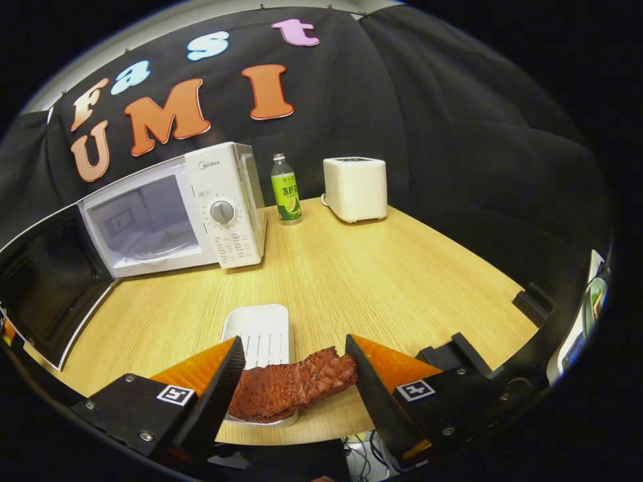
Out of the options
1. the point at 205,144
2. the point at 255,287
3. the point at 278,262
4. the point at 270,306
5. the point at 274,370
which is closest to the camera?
the point at 274,370

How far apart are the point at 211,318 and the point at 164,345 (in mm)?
89

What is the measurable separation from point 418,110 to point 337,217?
0.64m

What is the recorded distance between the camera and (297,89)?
58.0 cm

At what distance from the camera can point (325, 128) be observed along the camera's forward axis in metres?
0.68

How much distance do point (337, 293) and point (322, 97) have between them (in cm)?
75.8

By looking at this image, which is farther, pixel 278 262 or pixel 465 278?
pixel 278 262

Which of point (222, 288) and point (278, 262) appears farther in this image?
point (278, 262)

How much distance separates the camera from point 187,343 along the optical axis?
206 mm

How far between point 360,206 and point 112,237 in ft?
2.08

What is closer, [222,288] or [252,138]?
[222,288]

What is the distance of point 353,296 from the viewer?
0.915ft

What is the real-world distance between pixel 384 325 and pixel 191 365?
205 millimetres

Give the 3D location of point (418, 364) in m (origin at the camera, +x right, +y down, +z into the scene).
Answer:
(0.058, 0.077, 0.091)

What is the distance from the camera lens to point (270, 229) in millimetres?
551

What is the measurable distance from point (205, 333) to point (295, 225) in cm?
38.8

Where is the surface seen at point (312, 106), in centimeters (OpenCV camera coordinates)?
(-0.9, -55.8, 62.7)

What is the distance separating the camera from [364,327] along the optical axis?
0.739 feet

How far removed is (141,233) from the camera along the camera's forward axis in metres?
0.48

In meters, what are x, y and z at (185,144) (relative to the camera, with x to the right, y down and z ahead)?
(-0.472, -0.409, 0.577)

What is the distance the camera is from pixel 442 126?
0.59 meters

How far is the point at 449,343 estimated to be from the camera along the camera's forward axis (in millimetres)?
171

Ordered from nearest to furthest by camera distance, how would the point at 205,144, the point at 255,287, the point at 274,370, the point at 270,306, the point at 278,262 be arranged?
the point at 274,370
the point at 270,306
the point at 255,287
the point at 278,262
the point at 205,144
